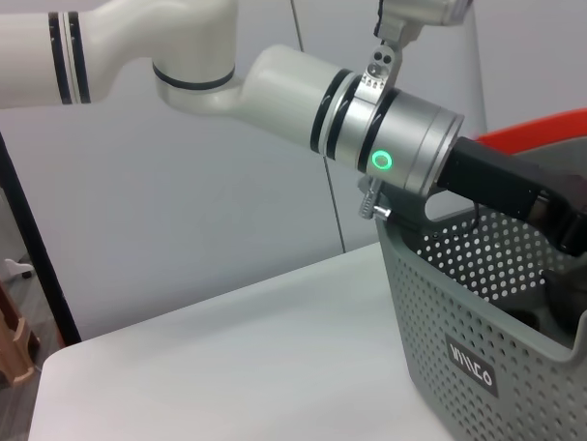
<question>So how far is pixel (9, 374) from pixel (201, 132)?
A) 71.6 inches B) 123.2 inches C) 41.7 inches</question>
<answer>A</answer>
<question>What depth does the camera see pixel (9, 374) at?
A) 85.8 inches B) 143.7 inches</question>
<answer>A</answer>
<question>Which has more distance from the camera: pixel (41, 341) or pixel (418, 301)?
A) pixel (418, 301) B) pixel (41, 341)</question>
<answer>B</answer>
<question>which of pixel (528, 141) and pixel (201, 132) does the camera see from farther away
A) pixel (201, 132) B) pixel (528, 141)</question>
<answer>A</answer>
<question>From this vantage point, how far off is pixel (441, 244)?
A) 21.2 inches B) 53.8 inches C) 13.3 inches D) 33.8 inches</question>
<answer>A</answer>
